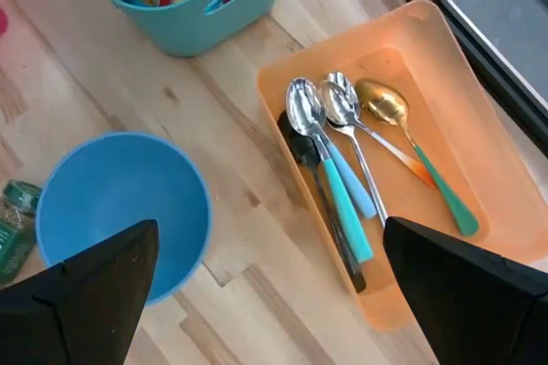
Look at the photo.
Check whether the orange cutlery tray @ (x=415, y=130) sits less than 20 centimeters away from the jaw tips. (yes/no)
No.

